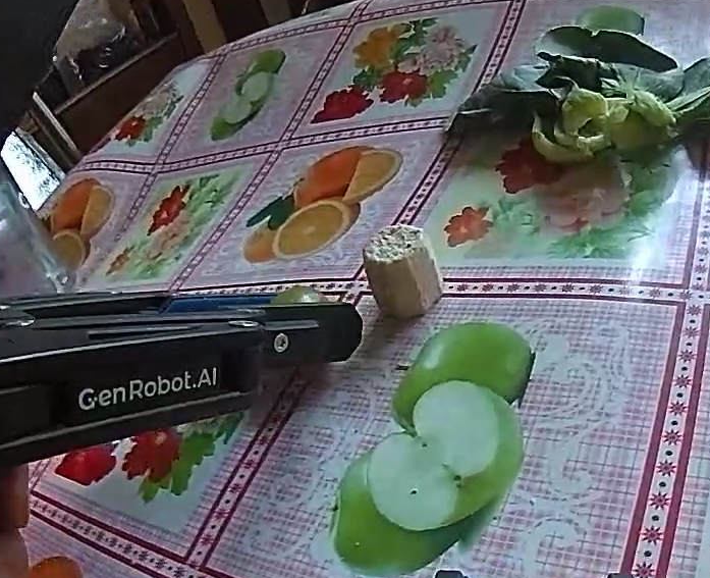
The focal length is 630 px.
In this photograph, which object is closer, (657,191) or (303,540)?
(303,540)

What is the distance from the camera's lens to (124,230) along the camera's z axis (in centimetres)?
42.7

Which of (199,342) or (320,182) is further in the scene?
(320,182)

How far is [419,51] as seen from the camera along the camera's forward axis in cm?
37.3

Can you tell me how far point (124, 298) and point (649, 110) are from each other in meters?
0.200

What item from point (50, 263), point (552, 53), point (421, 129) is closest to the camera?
point (552, 53)

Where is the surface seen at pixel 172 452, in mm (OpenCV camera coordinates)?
(-68, 54, 215)

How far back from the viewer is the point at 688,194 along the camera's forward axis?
0.206m

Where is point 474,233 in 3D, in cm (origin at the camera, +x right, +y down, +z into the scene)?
(4.5, -2.1, 23.8)

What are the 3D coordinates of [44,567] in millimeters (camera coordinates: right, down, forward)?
(-124, 92, 200)

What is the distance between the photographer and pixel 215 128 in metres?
0.439

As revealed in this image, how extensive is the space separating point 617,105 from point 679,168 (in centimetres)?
3.5

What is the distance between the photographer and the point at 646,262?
0.188m

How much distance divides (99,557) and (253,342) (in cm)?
11.5

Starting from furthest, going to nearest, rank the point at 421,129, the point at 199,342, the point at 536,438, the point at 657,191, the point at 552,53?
the point at 421,129, the point at 552,53, the point at 657,191, the point at 536,438, the point at 199,342

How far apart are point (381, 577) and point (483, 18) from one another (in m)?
0.335

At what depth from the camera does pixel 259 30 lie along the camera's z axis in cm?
178.0

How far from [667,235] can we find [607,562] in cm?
12.0

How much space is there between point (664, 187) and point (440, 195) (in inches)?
3.76

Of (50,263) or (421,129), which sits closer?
(421,129)

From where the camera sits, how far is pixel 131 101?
4.728 feet

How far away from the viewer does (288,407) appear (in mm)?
206

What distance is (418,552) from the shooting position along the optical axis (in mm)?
142
